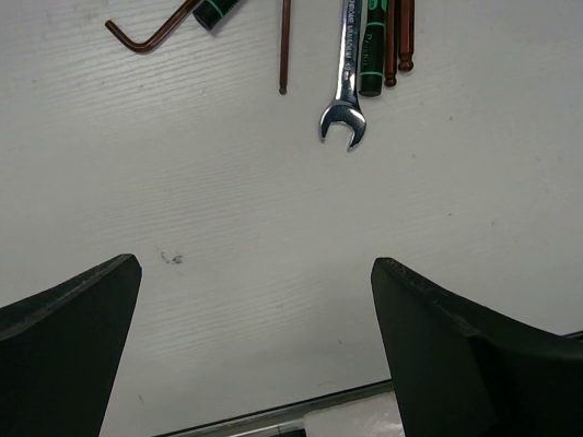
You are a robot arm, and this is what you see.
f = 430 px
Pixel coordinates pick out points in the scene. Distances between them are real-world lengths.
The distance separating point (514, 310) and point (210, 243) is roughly 24.8 cm.
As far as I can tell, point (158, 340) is 32.7 cm from the camera.
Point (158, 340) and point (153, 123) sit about 16.5 cm from each other.
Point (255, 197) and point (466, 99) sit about 17.3 cm from each other.
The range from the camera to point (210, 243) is 32.0 cm.
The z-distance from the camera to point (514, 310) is 34.9 cm.
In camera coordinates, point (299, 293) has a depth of 33.1 cm.
